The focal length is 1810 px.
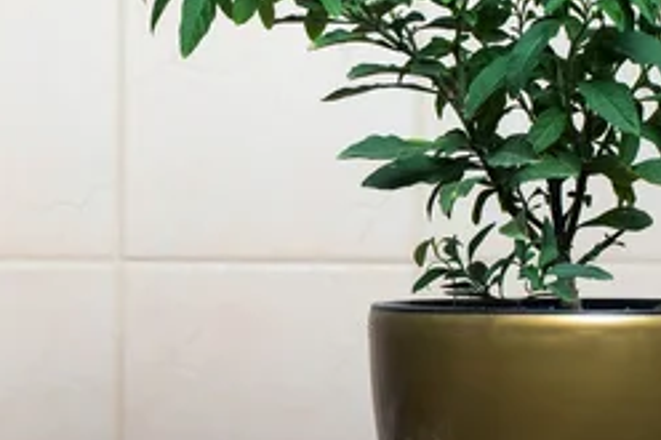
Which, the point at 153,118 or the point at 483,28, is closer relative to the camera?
the point at 483,28

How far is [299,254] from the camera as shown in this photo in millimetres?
1310

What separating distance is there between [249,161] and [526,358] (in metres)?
0.53

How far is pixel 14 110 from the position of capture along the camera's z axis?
1287 millimetres

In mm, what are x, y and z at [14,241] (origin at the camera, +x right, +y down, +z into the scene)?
(-226, 15, 1286)

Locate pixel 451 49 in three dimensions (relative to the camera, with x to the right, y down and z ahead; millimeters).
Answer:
(58, -82, 878)

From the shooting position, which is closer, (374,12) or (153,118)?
(374,12)

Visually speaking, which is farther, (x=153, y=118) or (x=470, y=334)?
(x=153, y=118)

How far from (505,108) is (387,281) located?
1.48 feet

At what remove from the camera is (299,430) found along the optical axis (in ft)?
4.29

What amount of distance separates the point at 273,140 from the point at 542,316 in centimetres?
53

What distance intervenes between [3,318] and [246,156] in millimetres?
210

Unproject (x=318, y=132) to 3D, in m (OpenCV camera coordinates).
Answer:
(-0.01, -0.06, 1.31)

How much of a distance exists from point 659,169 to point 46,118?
56 centimetres

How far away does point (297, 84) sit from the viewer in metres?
1.31

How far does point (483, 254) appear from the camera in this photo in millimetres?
1309

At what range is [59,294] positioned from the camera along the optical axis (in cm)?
129

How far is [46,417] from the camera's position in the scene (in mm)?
1286

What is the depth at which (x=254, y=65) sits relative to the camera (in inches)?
51.5

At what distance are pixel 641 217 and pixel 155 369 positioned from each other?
0.50 meters

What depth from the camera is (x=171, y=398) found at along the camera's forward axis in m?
1.30
